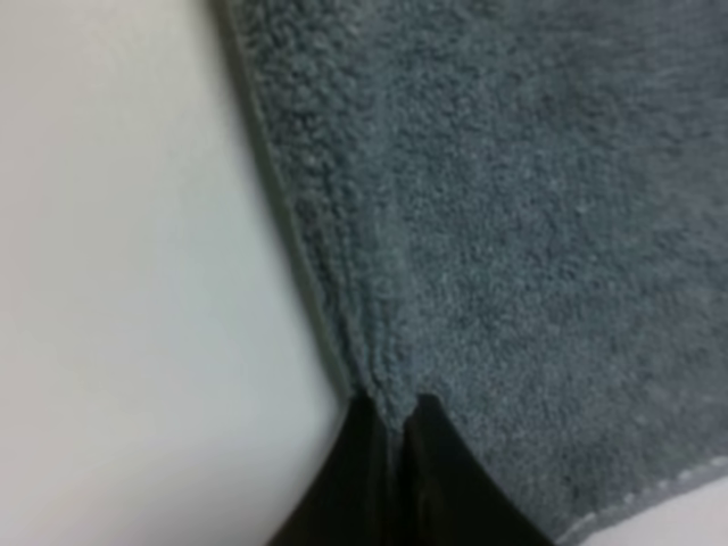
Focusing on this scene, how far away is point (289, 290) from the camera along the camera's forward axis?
0.417 ft

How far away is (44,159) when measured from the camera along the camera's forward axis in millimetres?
114

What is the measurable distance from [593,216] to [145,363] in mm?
87

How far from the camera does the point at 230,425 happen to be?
13.1cm

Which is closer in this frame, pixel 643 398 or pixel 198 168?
pixel 198 168

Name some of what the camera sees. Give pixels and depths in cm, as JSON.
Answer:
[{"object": "towel", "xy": [523, 228], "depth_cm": 12.9}]

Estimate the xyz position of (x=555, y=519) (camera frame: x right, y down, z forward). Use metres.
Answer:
(0.037, 0.048, 0.136)

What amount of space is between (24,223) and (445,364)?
0.250 feet

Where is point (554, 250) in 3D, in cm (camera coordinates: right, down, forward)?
(3.5, -0.4, 13.0)

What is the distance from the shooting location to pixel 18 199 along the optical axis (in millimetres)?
115

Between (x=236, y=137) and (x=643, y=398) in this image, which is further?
(x=643, y=398)

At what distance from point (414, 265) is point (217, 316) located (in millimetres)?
37

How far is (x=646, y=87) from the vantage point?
5.11 inches

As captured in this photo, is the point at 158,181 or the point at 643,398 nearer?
the point at 158,181

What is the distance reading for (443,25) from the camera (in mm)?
119

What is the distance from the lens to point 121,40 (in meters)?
0.112

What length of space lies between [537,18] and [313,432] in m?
0.086

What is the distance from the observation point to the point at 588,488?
5.43 inches
